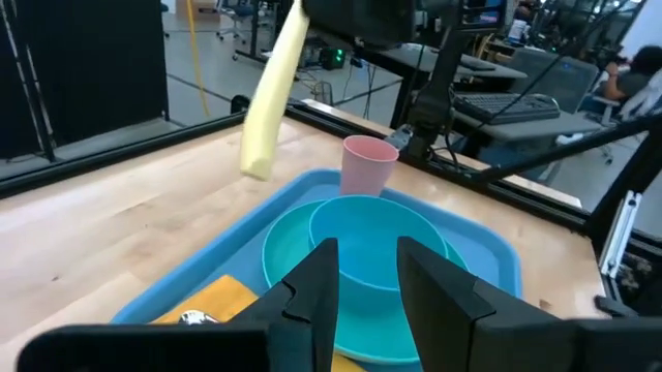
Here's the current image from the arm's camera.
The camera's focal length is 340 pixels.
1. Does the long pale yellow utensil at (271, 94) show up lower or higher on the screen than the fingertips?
Higher.
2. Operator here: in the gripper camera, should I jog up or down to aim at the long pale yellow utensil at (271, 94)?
Up.
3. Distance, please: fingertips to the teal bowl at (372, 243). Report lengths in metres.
Roughly 0.324 metres.
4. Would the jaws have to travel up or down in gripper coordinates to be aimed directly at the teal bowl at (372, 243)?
Down.
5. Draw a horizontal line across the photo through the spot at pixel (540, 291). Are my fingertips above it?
Yes.
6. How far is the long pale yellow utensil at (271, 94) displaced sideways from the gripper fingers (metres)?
Left by 0.041 metres.
